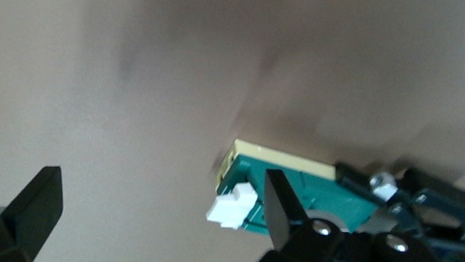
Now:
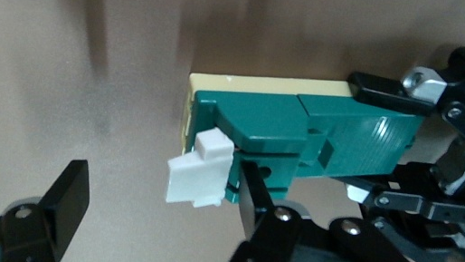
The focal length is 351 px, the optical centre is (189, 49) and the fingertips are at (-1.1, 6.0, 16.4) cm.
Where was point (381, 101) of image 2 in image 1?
[353, 189]
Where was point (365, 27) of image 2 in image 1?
[355, 137]
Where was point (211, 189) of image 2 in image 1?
[235, 219]
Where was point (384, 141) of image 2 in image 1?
[348, 215]
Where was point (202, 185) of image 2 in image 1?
[231, 215]
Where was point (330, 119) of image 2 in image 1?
[317, 192]
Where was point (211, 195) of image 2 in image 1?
[233, 222]
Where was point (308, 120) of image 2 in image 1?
[303, 190]
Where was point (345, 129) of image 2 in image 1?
[325, 201]
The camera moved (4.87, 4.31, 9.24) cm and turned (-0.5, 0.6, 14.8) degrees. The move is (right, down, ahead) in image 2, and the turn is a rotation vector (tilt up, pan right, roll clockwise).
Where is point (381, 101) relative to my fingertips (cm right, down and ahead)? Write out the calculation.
Match in image 1: (353, 189)
Lens distortion: small
Without the rotation = (353, 189) rotated by (0.5, -0.6, -14.8) degrees = (378, 139)
Shift in y = 139 − 101 = 38 px
Pixels from centre = 139 − 49 = 90 px
Depth = (focal length × move down − pixels from centre × move ahead) ÷ shift = (351 × 4.31 − 90 × 9.24) ÷ 38 = (1512.81 − 831.6) ÷ 38 = 681.21 ÷ 38 = 17.9 cm
Right of the camera = (x − centre x) × depth ÷ focal length = (381 − 189) × 17.9 ÷ 351 = 9.8 cm
Down from the camera = (y − centre y) × depth ÷ focal length = (101 − 49) × 17.9 ÷ 351 = 2.7 cm
From the fingertips = (right, down, depth) − fingertips = (9.8, 2.7, 17.9) − (-1.1, 6.0, 16.4) = (10.9, -3.3, 1.5) cm
Between the fingers? no
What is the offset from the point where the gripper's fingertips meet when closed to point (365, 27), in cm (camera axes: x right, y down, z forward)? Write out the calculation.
Match in image 1: (355, 137)
Lens distortion: small
Without the rotation = (355, 137) rotated by (0.5, -0.6, -14.8) degrees = (367, 89)
Shift in y = 89 − 27 = 62 px
Pixels from centre = 89 − 49 = 40 px
Depth = (focal length × move down − pixels from centre × move ahead) ÷ shift = (351 × 4.31 − 40 × 9.24) ÷ 62 = (1512.81 − 369.6) ÷ 62 = 1143.21 ÷ 62 = 18.4 cm
Right of the camera = (x − centre x) × depth ÷ focal length = (365 − 189) × 18.4 ÷ 351 = 9.2 cm
Down from the camera = (y − centre y) × depth ÷ focal length = (27 − 49) × 18.4 ÷ 351 = -1.2 cm
From the fingertips = (right, down, depth) − fingertips = (9.2, -1.2, 18.4) − (-1.1, 6.0, 16.4) = (10.3, -7.2, 2.0) cm
Between the fingers? no
